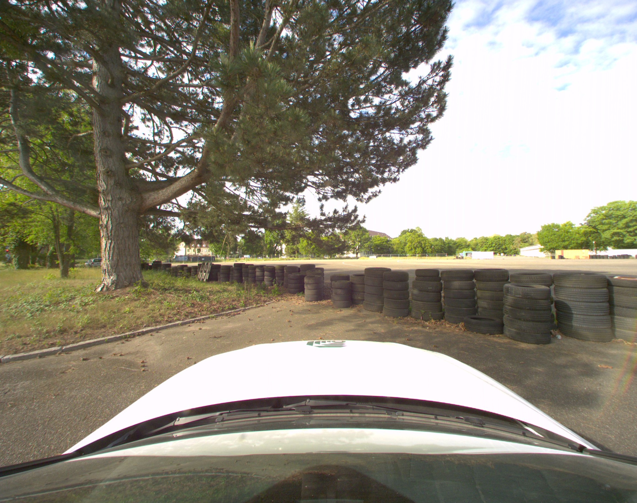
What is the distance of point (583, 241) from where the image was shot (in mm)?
77766

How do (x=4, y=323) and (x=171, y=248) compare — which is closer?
(x=4, y=323)

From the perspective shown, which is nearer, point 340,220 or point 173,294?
point 173,294

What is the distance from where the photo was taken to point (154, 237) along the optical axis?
13598mm

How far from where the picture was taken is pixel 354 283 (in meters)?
7.29

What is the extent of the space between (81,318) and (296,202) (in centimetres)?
884

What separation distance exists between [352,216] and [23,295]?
42.5 feet

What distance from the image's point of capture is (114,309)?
559 centimetres

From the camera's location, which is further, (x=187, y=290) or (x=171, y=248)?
(x=171, y=248)

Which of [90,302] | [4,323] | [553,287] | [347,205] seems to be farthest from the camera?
[347,205]

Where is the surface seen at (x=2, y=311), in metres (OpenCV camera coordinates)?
(-8.53, 1.60, 6.34)

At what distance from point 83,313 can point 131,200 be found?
374cm

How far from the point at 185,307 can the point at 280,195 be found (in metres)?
4.32

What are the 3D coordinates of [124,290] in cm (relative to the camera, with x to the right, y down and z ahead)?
(-593, 119, 713)

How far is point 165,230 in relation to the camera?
13.7m

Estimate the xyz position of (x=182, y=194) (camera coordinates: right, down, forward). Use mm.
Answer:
(-4629, -1791, 7834)

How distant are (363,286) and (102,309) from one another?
656 centimetres

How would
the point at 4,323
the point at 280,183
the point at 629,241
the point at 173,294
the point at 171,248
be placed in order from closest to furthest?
the point at 280,183 < the point at 4,323 < the point at 173,294 < the point at 171,248 < the point at 629,241

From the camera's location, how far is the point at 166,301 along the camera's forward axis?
6322 millimetres

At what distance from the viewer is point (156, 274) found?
1529cm

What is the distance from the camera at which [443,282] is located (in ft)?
17.9

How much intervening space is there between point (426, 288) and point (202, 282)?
11.5 metres

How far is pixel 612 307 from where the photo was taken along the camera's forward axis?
13.3ft
